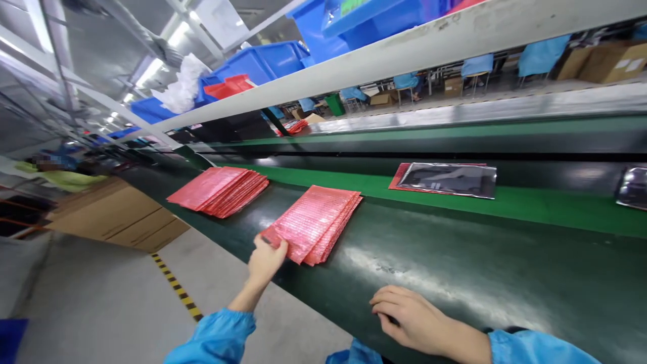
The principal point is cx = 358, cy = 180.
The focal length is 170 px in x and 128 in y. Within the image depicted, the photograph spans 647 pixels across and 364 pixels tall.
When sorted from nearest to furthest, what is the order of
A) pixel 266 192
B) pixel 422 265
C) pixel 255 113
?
pixel 422 265 → pixel 266 192 → pixel 255 113

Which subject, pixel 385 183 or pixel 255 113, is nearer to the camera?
pixel 385 183

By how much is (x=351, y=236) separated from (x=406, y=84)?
138.45 inches

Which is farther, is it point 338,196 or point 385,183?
point 385,183

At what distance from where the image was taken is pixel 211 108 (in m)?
0.477

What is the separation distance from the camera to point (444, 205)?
46.8 cm

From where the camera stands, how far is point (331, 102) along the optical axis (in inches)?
138.36

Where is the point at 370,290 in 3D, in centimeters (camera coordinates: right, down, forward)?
(2.5, 31.5, 36.3)

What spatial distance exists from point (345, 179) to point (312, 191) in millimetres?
163

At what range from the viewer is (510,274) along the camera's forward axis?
1.067 feet

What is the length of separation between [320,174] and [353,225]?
0.386 meters

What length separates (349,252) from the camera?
1.445ft

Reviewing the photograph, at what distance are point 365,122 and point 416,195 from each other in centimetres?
92.1

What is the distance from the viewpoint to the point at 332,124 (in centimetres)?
137.5

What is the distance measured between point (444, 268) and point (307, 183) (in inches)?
24.52

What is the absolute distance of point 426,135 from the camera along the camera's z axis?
2.946ft

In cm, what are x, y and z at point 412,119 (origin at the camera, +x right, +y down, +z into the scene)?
(33.1, -49.7, 102.7)

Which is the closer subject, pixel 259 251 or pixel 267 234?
pixel 259 251

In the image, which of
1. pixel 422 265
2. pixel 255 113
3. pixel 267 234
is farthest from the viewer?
pixel 255 113

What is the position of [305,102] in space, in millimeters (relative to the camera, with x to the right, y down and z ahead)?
(-1110, -2144, 3477)

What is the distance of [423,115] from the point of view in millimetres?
1037

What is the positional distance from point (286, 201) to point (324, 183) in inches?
7.65

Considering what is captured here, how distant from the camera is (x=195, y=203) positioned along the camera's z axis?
721 millimetres
